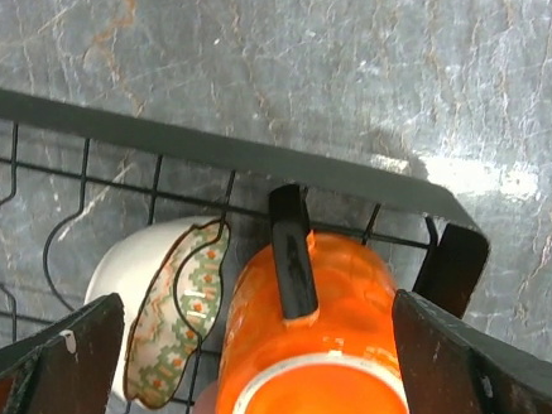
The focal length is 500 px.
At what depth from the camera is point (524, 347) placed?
29.0cm

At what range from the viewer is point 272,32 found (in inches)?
9.41

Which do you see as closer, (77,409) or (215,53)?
(77,409)

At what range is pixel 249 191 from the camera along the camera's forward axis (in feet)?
0.87

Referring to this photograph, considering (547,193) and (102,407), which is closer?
(102,407)

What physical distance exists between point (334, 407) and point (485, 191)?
145 millimetres

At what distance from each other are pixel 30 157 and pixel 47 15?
72 mm

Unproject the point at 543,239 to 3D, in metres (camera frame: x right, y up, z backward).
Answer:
(0.144, -0.018, -0.267)

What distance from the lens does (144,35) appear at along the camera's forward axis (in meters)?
0.24

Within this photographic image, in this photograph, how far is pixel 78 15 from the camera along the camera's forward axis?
0.24 meters

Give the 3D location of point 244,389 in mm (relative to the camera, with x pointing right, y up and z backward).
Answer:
(-11, -65, -173)

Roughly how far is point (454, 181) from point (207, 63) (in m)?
0.14

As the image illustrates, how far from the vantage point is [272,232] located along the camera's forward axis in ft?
0.64

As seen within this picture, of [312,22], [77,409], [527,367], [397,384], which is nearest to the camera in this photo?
[527,367]

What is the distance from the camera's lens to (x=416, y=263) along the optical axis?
10.77 inches

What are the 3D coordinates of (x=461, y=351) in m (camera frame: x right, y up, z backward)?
(0.037, -0.029, -0.097)

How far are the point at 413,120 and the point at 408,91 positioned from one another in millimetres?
14

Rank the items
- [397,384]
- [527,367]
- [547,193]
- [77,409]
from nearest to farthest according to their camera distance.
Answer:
[527,367] < [77,409] < [397,384] < [547,193]

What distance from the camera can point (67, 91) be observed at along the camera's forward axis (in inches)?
9.92

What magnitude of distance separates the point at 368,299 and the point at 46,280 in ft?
0.65

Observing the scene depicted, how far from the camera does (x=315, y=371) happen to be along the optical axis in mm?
170

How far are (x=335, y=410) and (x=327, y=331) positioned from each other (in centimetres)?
3.3
